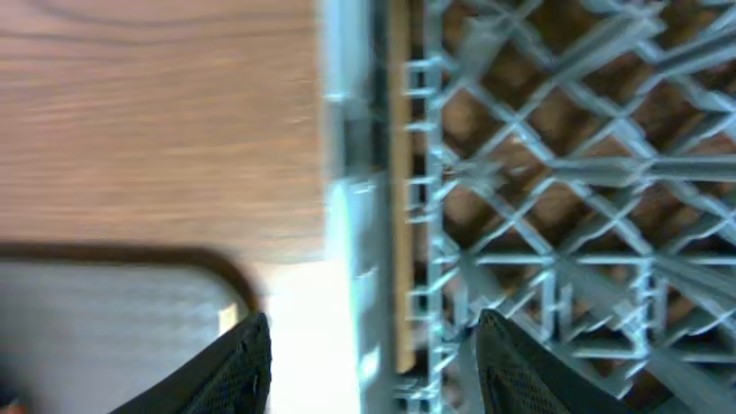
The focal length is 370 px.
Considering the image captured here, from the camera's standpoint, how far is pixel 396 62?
21.0 centimetres

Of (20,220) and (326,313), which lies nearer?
(326,313)

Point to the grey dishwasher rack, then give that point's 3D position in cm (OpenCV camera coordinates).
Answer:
(552, 230), at (11.3, 1.5, 22.4)

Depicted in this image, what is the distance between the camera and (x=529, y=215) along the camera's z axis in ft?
0.74

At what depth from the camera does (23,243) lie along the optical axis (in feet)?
0.94

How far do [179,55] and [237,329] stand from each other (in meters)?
0.23

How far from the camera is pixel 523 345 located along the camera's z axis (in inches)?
2.84

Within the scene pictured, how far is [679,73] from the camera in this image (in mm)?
193

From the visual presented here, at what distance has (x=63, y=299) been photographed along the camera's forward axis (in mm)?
284

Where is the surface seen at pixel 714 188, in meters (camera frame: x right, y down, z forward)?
(0.191, -0.010, 0.202)

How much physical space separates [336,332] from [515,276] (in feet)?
0.40

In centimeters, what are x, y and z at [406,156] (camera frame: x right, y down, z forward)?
(2.5, -2.9, 22.2)

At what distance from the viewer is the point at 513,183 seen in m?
0.22

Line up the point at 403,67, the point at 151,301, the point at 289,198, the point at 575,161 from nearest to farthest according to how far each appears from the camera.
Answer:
the point at 575,161, the point at 403,67, the point at 289,198, the point at 151,301

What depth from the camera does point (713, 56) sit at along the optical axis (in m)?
0.16

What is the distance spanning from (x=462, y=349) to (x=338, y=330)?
83 millimetres

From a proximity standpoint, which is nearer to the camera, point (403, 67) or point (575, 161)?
point (575, 161)

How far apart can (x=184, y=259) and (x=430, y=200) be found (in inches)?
7.05
